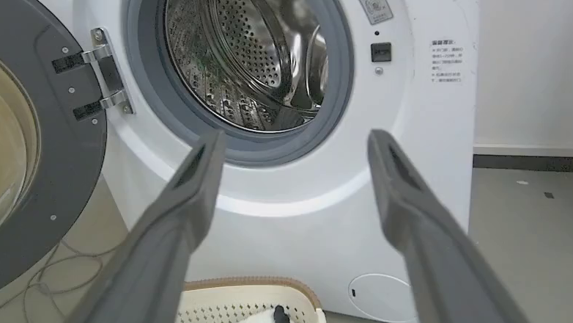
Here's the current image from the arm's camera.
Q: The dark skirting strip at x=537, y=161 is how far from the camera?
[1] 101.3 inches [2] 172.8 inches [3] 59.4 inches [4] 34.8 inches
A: 4
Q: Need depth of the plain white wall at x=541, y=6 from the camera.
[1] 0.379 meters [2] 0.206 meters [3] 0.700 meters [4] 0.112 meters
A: 3
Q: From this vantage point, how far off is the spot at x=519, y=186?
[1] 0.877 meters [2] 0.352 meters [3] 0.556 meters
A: 1
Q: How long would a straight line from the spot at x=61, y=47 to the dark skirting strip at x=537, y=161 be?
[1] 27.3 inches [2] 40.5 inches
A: 2
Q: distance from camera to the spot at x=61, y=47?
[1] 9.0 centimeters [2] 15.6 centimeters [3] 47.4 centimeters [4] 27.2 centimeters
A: 3
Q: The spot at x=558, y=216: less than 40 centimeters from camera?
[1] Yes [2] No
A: 2
